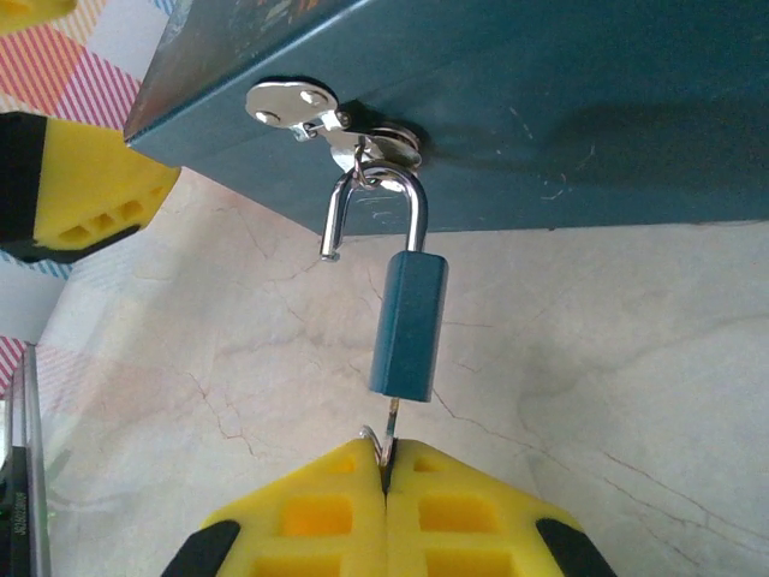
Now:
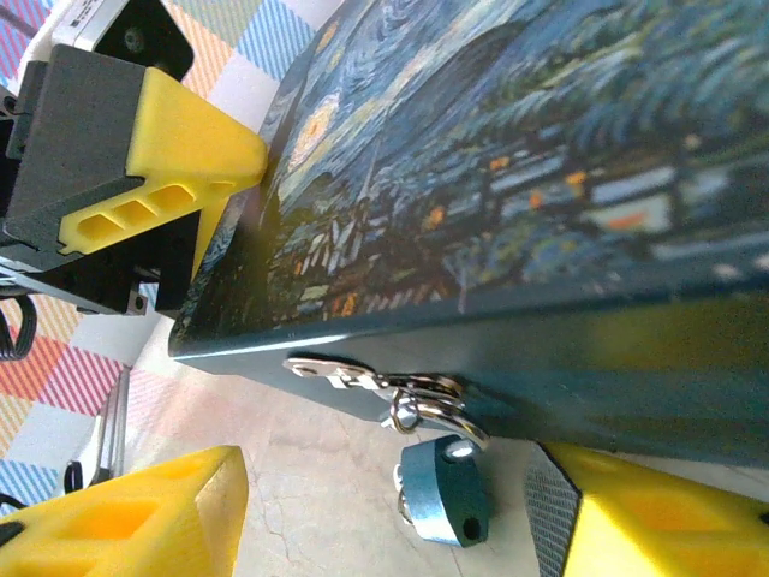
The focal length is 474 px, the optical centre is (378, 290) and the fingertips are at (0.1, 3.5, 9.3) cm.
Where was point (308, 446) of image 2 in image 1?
[259, 346]
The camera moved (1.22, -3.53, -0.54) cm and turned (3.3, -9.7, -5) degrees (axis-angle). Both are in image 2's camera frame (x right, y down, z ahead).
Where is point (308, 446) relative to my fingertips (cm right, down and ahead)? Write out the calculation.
In image 1: (259, 346)
Lens distortion: small
With the camera's turn undone = (259, 346) rotated by (-3.3, 9.7, 5) degrees = (335, 365)
Parallax in y = 365 − 446 = -81 px
Pixels from centre = 365 − 290 = 75 px
Depth = (focal length × move down − pixels from centre × move ahead) ÷ parallax = (474 × (-3.53) − 75 × (-0.54)) ÷ (-81) = (-1673.22 − (-40.5)) ÷ (-81) = -1632.72 ÷ (-81) = 20.2 cm
Right of the camera = (x − centre x) × depth ÷ focal length = (308 − 378) × 20.2 ÷ 474 = -3.0 cm
Down from the camera = (y − centre y) × depth ÷ focal length = (446 − 290) × 20.2 ÷ 474 = 6.6 cm
Offset = (right, down, depth) − fingertips = (-3.0, 6.6, 20.2) − (0.1, 3.5, 9.3) = (-3.1, 3.1, 10.9) cm
Between the fingers? no
